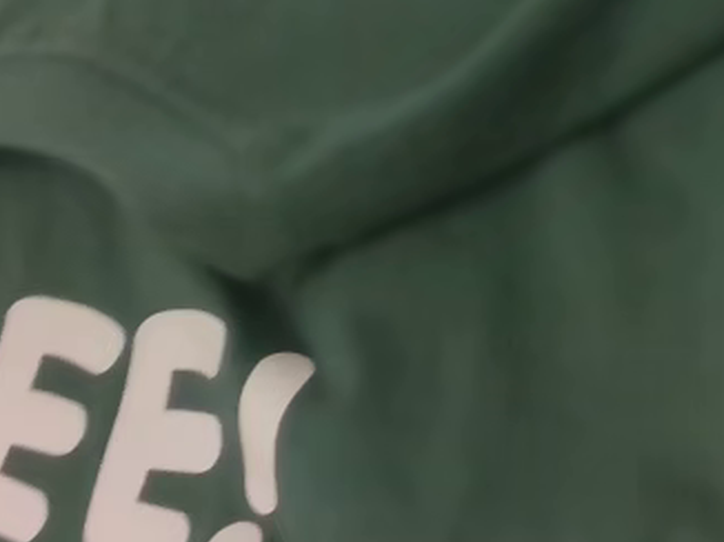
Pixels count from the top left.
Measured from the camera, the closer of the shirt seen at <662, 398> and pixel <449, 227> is the shirt seen at <662, 398>.
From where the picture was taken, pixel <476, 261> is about 27.0 centimetres away.
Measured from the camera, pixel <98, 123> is 32.7 centimetres away.
